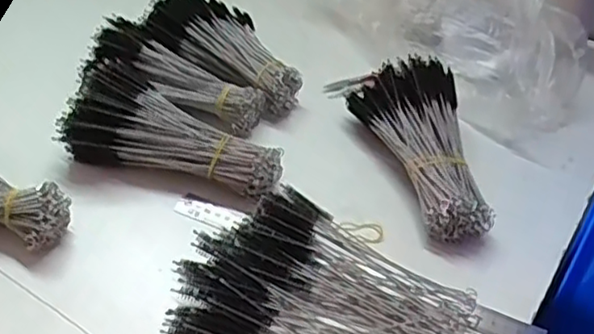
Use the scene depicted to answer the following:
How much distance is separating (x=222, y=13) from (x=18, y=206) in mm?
372

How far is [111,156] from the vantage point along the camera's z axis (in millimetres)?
612

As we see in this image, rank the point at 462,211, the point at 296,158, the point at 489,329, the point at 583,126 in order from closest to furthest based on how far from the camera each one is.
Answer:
1. the point at 489,329
2. the point at 462,211
3. the point at 296,158
4. the point at 583,126

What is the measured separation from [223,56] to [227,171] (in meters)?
0.182

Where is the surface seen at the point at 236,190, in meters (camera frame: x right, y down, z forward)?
(-0.055, 0.022, 0.595)

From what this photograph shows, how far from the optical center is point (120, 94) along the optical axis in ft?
2.002

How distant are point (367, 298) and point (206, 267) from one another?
0.129 m

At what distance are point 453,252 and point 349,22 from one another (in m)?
0.394

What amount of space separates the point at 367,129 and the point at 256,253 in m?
0.217

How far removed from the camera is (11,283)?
51.3cm

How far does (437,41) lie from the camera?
29.78 inches

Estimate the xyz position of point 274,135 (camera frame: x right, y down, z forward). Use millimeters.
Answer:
(-24, -33, 686)

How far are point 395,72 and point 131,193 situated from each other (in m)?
0.294

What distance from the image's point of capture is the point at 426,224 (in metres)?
0.574

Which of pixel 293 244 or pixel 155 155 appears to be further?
pixel 155 155

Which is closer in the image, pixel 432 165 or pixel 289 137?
pixel 432 165

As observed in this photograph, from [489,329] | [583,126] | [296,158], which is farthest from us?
[583,126]

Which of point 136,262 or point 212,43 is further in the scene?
point 212,43

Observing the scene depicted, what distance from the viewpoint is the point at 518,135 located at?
0.697 meters

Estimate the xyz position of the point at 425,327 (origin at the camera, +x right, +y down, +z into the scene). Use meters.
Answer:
(0.098, 0.122, 0.491)

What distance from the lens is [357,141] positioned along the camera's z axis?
684mm

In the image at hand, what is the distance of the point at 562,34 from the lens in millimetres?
746

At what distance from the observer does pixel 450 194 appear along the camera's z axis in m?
0.565
